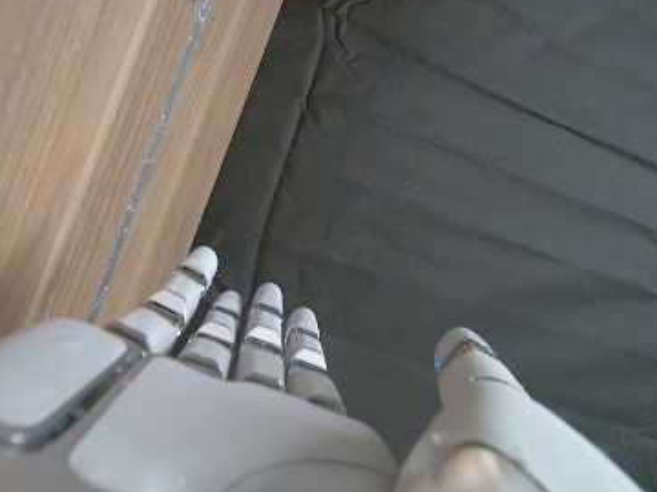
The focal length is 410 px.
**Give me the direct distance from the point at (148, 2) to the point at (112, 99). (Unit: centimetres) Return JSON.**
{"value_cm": 5.4}

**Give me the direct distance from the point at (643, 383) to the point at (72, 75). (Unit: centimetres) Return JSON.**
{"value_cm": 84.7}

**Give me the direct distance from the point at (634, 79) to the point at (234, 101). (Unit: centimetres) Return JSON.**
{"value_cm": 59.2}

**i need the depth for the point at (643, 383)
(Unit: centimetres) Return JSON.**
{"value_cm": 68.3}

